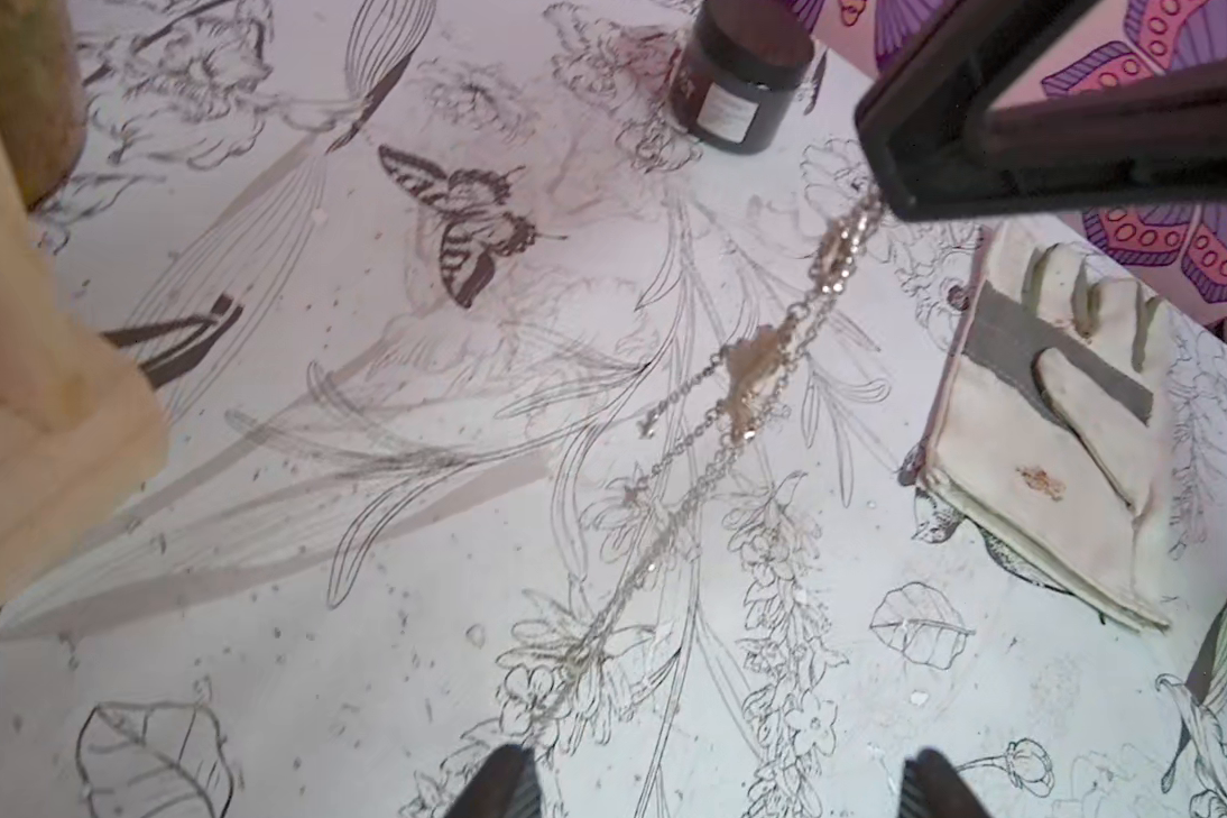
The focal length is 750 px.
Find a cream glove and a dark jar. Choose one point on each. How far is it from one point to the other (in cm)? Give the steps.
Cream glove: at (1060, 394), depth ≈ 42.5 cm
Dark jar: at (744, 76), depth ≈ 41.6 cm
Gap in the image plane ≈ 24.3 cm
Depth gap = 42.5 - 41.6 = 0.9 cm
Total distance = √(gap in the image plane² + depth gap²) = √(24.3² + 0.9²) = 24.3 cm
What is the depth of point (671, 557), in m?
0.281
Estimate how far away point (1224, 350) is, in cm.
55.9
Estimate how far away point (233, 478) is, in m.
0.236
